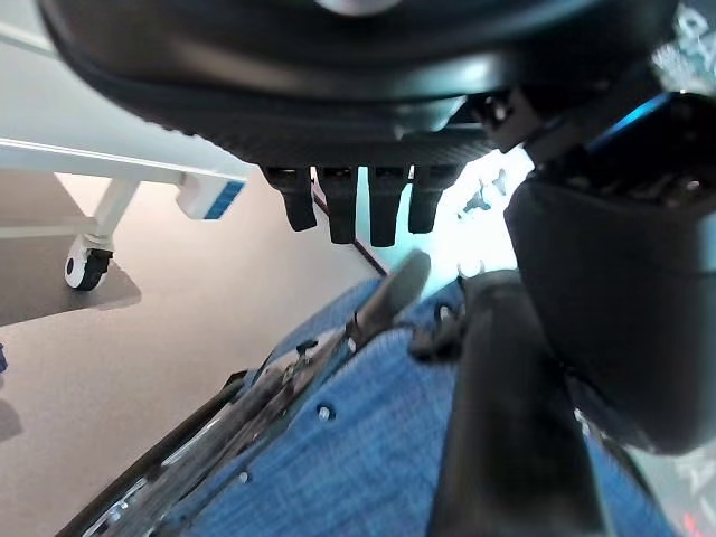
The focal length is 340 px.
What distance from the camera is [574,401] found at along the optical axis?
72 millimetres

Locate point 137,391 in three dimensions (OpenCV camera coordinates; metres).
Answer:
(-0.463, 0.215, 0.664)

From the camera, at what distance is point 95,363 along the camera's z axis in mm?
642

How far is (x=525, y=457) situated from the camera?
0.186 ft

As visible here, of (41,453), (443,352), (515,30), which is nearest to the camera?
(515,30)

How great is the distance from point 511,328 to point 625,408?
1.02 inches

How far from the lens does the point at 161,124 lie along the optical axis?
63 millimetres

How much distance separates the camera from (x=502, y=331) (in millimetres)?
81

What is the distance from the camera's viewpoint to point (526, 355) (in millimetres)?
74

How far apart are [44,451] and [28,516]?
0.305 ft

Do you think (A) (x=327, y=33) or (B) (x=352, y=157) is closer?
(A) (x=327, y=33)

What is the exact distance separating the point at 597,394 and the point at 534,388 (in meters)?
0.012

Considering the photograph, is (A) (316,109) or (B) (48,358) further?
(B) (48,358)

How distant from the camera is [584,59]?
0.156 feet

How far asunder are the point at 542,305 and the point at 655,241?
0.85 inches

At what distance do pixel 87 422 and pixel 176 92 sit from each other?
0.771 meters

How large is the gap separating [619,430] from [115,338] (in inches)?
32.99

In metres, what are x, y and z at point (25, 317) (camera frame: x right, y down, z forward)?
(-0.618, 0.064, 0.596)

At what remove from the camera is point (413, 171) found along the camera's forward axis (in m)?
0.120

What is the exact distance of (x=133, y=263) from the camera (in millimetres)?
768

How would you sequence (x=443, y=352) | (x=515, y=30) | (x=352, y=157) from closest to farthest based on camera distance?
(x=515, y=30), (x=352, y=157), (x=443, y=352)

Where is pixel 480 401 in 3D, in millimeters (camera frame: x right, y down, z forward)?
(21, 24, 68)

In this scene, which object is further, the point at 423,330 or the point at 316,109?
the point at 423,330
